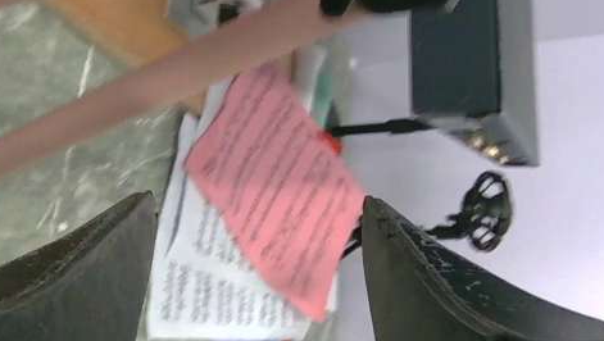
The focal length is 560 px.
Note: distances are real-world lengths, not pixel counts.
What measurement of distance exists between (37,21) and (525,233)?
77.0 cm

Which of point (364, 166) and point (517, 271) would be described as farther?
point (364, 166)

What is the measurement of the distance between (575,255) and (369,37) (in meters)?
0.490

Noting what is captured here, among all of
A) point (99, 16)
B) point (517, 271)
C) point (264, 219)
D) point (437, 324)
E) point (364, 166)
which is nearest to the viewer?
point (437, 324)

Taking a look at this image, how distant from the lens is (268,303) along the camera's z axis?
66.6 cm

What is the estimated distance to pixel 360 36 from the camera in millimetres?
1005

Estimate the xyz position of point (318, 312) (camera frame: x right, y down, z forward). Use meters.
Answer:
(0.020, 0.178, 0.712)

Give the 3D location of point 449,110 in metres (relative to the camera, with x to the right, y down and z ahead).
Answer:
(0.072, -0.029, 0.271)

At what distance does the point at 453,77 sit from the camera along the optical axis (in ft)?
0.888

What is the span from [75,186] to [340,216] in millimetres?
416

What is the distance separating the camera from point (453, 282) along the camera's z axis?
0.089 m

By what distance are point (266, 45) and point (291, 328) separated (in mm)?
628

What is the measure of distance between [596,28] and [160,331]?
81.9 cm

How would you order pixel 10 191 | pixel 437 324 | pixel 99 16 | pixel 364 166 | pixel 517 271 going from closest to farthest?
1. pixel 437 324
2. pixel 10 191
3. pixel 99 16
4. pixel 517 271
5. pixel 364 166

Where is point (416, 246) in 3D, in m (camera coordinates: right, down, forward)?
(0.021, 0.014, 0.106)

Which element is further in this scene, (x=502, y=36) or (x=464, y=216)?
(x=464, y=216)

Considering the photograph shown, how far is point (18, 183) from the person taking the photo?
37.1 cm

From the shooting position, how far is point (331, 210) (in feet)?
2.465

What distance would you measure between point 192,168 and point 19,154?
364mm

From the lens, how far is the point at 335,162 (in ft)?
2.510

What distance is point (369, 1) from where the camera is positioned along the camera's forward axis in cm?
11.6

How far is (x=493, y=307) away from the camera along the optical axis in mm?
78

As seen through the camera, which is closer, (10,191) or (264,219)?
(10,191)
